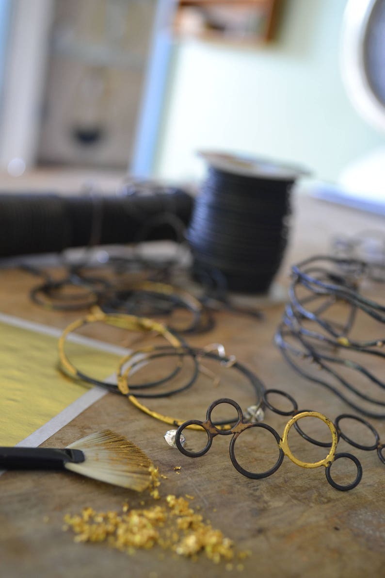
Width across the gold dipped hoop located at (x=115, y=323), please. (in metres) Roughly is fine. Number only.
0.06
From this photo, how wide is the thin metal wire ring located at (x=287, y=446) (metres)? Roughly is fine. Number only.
0.02
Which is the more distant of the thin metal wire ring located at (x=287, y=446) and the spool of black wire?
spool of black wire
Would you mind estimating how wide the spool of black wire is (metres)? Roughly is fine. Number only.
0.09
